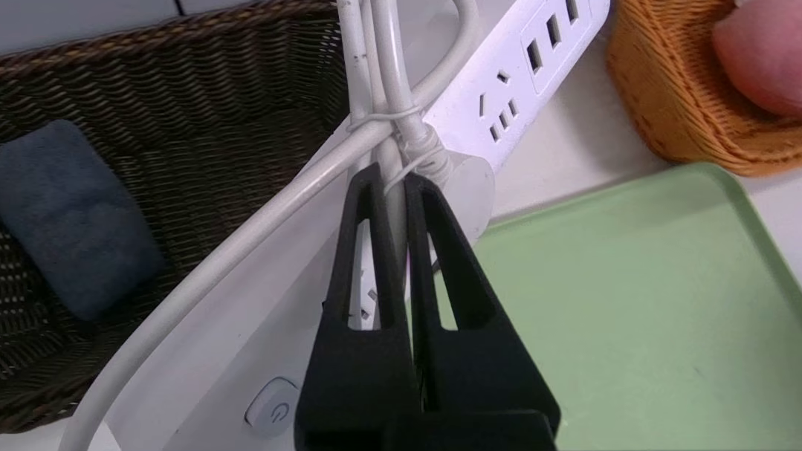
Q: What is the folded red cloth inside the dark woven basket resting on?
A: The cloth is dark blue-grey, not red; it rests on the basket's bottom.
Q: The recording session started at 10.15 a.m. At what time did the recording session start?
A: At 10.15 a.m.
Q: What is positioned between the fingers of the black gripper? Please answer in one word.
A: Cable
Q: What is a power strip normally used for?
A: A power strip is normally used to supply electricity to several devices from a single wall outlet.
Q: How far does the towel at (68, 215) extend at its longest? Round it.
A: About 11 centimeters
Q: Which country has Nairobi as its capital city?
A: Kenya
Q: The peach at (777, 47) and the tray at (658, 315): distance? Round it.
A: About 25 centimeters
Q: Camera distance of the peach at (777, 47)? Round it.
A: About 40 centimeters
